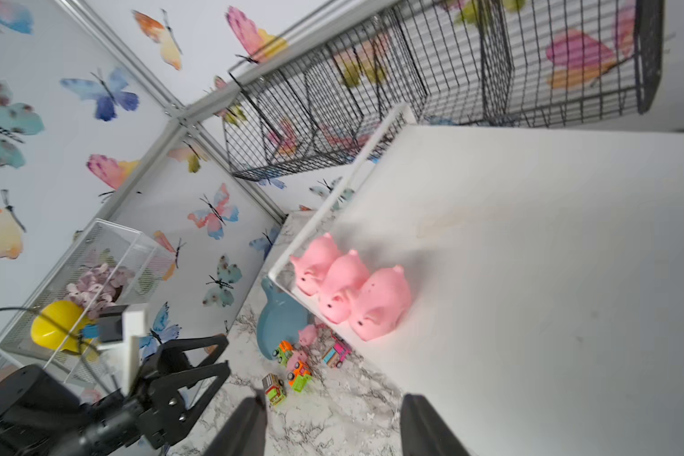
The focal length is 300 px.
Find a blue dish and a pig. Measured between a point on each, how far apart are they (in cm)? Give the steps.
Blue dish: pixel (285, 316), depth ≈ 73.4 cm
Pig: pixel (348, 275), depth ≈ 21.2 cm
Offset across the image ≈ 18.2 cm
Depth offset = 73.4 − 21.2 = 52.2 cm
Straight-line distance = √(offset across the image² + depth offset²) = √(18.2² + 52.2²) = 55.3 cm
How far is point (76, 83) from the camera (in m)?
0.635
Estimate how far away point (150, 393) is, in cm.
30.6
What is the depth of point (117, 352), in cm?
32.3
